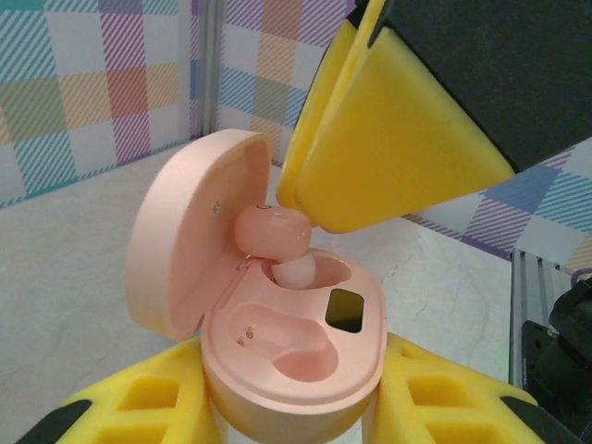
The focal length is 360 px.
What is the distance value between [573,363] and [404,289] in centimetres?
20.8

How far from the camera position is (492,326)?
19.62 inches

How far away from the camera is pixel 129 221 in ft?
1.827

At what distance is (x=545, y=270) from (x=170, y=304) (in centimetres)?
75.2

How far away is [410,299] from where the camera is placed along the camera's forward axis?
1.698 ft

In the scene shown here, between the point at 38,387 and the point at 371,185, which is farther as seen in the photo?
the point at 38,387

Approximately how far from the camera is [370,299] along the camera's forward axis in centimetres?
9.0

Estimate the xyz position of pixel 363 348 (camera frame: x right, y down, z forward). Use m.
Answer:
(0.015, 0.026, 0.075)

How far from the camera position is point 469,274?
59.3cm

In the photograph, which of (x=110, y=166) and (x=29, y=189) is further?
(x=110, y=166)

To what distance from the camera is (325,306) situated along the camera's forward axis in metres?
0.085

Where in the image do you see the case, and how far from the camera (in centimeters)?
[296,370], 7.5 centimeters

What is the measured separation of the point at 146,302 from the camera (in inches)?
2.41

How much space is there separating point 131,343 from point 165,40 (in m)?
0.601

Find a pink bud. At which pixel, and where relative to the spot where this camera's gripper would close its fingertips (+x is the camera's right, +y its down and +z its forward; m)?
(273, 231), offset (-0.005, -0.033, -0.002)

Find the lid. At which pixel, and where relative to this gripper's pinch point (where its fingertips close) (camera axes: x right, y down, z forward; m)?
[185,250], offset (-0.020, -0.030, -0.026)

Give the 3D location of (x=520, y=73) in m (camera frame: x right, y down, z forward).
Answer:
(0.039, -0.025, 0.061)

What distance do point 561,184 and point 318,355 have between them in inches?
27.86

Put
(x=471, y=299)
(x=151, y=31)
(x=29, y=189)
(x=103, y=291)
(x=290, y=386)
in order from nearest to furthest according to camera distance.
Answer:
(x=290, y=386), (x=103, y=291), (x=471, y=299), (x=29, y=189), (x=151, y=31)

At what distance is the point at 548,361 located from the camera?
16.08 inches
